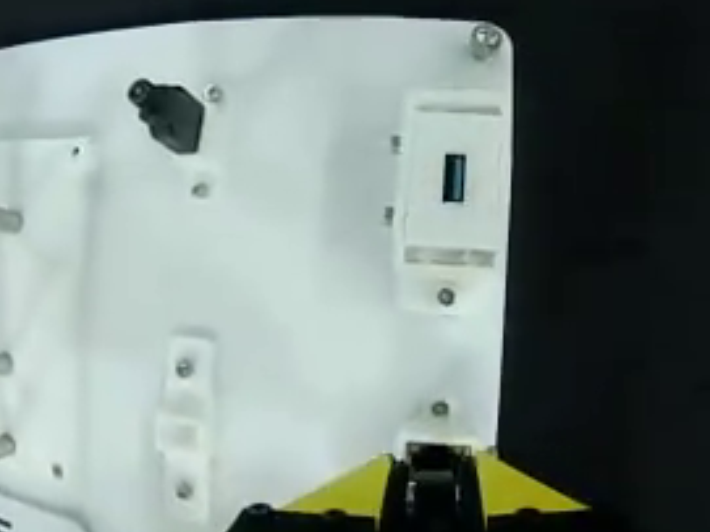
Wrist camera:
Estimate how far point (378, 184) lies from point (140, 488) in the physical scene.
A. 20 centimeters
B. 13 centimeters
B

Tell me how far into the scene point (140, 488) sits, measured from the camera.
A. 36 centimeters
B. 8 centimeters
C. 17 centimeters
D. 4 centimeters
C

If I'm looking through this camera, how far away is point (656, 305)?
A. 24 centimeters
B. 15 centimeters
B

